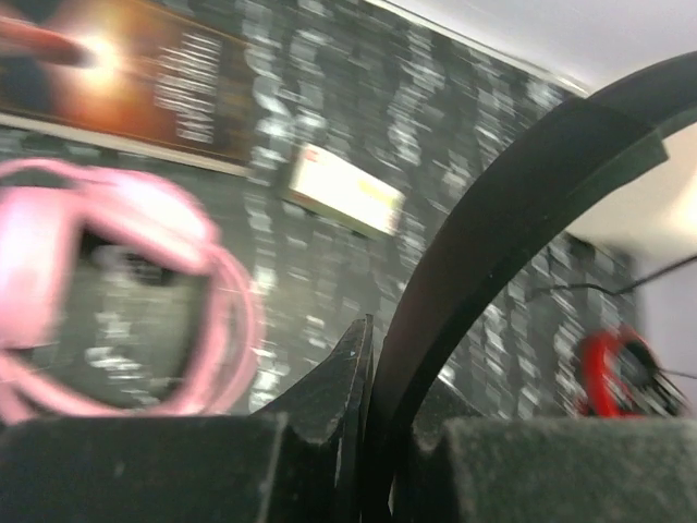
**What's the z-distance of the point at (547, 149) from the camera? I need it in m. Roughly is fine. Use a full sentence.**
From the viewpoint of this photo, the point at (547, 149) is 0.07 m away.

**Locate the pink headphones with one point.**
(28, 262)

